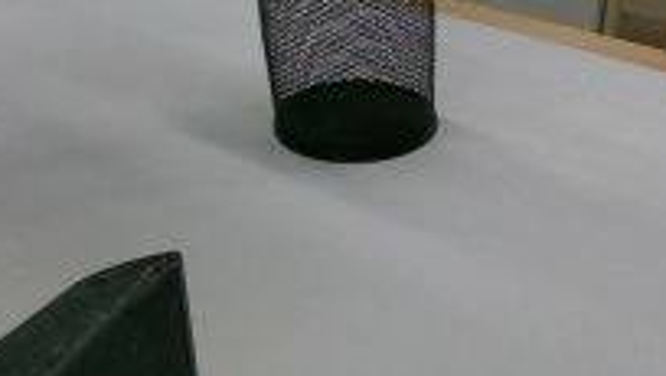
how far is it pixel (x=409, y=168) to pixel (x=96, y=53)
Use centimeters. Approximately 23.8 cm.
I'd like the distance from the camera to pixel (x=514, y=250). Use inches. Somewhere near 10.7 in.
